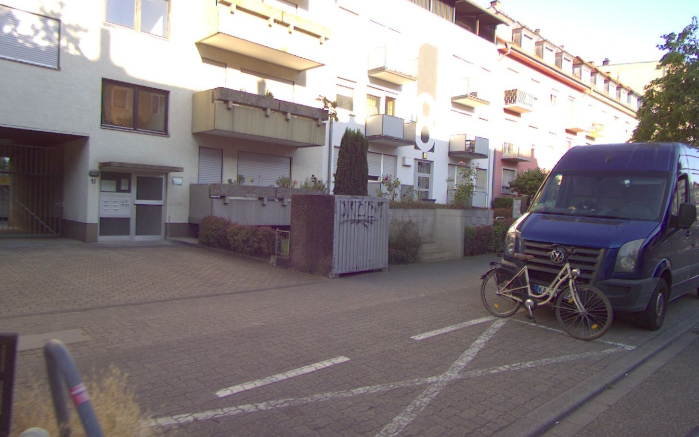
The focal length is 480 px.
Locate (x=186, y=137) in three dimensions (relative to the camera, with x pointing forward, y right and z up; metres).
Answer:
(14.55, -5.13, 2.45)

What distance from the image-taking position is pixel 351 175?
13674 mm

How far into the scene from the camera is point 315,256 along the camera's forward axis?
9.67 meters

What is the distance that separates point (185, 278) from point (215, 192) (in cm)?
583

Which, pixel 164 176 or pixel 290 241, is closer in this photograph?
pixel 290 241

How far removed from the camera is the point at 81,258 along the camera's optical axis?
9.68 m

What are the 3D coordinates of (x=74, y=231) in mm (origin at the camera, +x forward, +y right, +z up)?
(13299, -8077, -372)

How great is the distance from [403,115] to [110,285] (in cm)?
1587

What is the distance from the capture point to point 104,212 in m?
12.9

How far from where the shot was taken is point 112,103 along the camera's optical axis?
17.5 meters

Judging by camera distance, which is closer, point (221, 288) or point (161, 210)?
point (221, 288)

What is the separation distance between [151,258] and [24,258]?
2.50 metres

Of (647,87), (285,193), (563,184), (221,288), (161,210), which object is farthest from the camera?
(285,193)

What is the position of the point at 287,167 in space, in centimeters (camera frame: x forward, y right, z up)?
(1772, -233, 183)

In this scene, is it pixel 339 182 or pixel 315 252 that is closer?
pixel 315 252

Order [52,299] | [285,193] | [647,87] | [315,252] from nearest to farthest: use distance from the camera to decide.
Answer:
[52,299], [315,252], [647,87], [285,193]

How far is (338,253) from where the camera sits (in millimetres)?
9346

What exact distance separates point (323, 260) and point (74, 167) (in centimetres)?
879

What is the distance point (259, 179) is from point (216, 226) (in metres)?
4.90

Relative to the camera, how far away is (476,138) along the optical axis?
2536 cm

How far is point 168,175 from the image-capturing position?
14.2m

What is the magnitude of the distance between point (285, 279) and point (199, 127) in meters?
7.54

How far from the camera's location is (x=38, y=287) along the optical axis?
6.74 m
